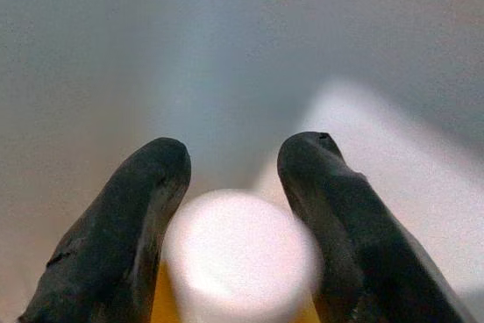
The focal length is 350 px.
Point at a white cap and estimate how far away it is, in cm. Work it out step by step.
Pixel: (241, 258)
Endpoints: (172, 285), (317, 247)
Span in pixels = sqrt((317 - 172)**2 + (285 - 247)**2) = 150 px
True span ~ 3.0 cm
Distance from the camera = focal length * true span / span in pixels = 350 * 3.0 / 150 = 7.0 cm
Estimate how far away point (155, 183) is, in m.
0.07
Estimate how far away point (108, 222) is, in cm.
6.4
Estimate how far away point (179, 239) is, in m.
0.07
